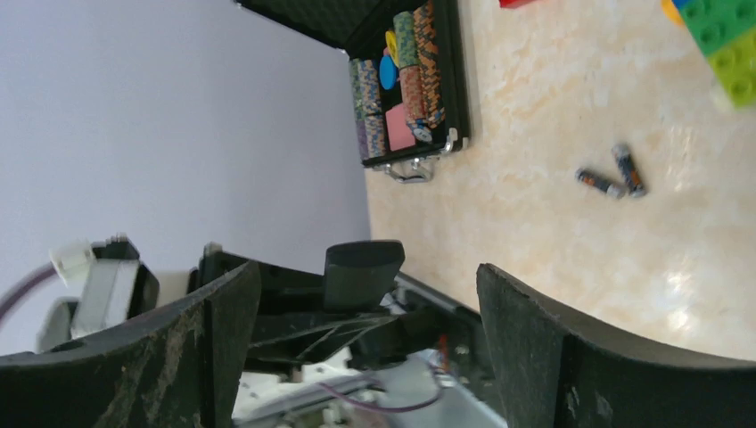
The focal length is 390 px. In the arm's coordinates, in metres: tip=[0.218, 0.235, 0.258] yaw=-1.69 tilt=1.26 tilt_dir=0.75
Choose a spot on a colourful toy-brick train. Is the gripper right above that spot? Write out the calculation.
Colourful toy-brick train: at (720, 20)
Going straight down, the gripper lands at: (723, 219)
Error right in the picture ≈ 0.008 m
Error up in the picture ≈ 0.109 m
Picture right, in the arm's axes = (cos(yaw), sin(yaw)) = (cos(-1.69), sin(-1.69)) = (-0.119, -0.993)
Picture up, in the arm's axes = (-sin(yaw), cos(yaw)) = (0.993, -0.119)
Move = error right · picture right + error up · picture up = 0.008 · (-0.119, -0.993) + 0.109 · (0.993, -0.119) = (0.107, -0.021) m
Goal = tip + move = (0.218, 0.235) + (0.107, -0.021) = (0.325, 0.214) m
Length of the move = √(0.107² + (-0.021)²) = 0.109 m
Lined up (within 0.02 m)? 0.109 ≥ 0.02, so no
